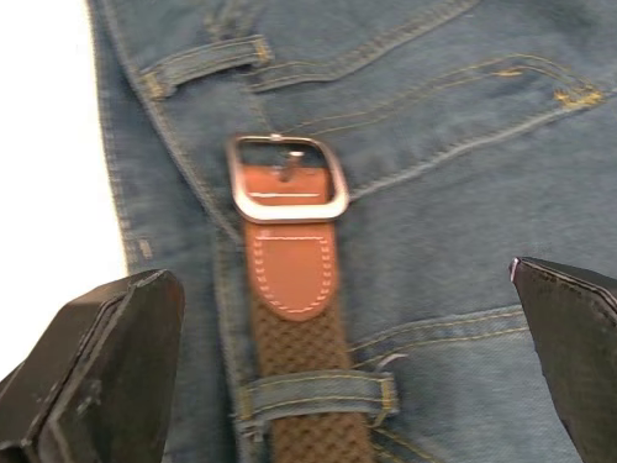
> Quick one: depth of the spot at pixel 608,84 in inches?
Approx. 7.4 inches
> Compute the depth of the buckle at 286,178 in camera coordinates. In inches, please.
Approx. 6.8 inches
> Tell me how far into the scene the spot at pixel 52,199 sits, measured from the camera. In inches, please.
Approx. 7.5 inches
> Distance of the spot at pixel 8,162 from the lens in inches?
Approx. 7.9 inches
> quick q: the spot at pixel 190,430 under 2.5 inches from the cam? (Y/N)
N
> Compute the depth of the spot at pixel 83,242 in camera coordinates. In inches, please.
Approx. 7.2 inches
> How far away does the spot at pixel 163,140 sit from the point where this was shot in inches?
Approx. 7.8 inches
